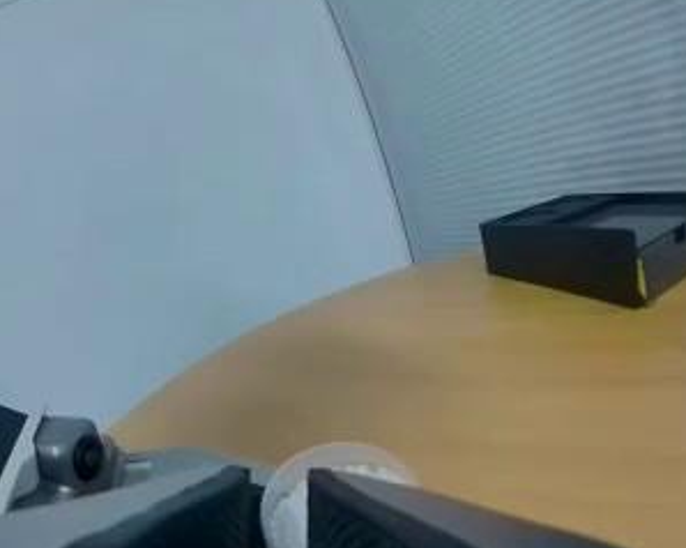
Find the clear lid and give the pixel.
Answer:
(291, 516)

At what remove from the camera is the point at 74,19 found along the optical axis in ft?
2.991

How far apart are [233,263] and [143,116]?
62.6cm

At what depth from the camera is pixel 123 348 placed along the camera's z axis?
103.6 centimetres

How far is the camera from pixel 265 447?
0.270 m

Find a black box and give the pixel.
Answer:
(604, 247)

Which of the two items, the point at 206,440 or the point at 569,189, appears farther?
the point at 569,189

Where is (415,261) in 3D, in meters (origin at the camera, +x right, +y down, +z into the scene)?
(0.265, -0.047, 1.275)

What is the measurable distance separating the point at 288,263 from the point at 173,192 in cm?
48.2

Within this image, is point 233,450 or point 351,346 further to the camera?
point 351,346

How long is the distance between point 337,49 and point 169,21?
0.645 m

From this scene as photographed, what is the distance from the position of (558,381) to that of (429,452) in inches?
4.83

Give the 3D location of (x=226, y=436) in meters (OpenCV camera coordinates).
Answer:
(-0.109, 0.158, 0.300)

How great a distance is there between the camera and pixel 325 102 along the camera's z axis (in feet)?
4.075

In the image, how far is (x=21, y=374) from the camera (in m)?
0.888

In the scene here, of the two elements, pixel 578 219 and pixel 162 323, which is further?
pixel 162 323

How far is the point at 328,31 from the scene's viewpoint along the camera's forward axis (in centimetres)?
112.4

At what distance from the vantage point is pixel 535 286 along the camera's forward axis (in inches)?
17.68

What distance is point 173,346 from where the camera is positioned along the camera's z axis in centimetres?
110.7
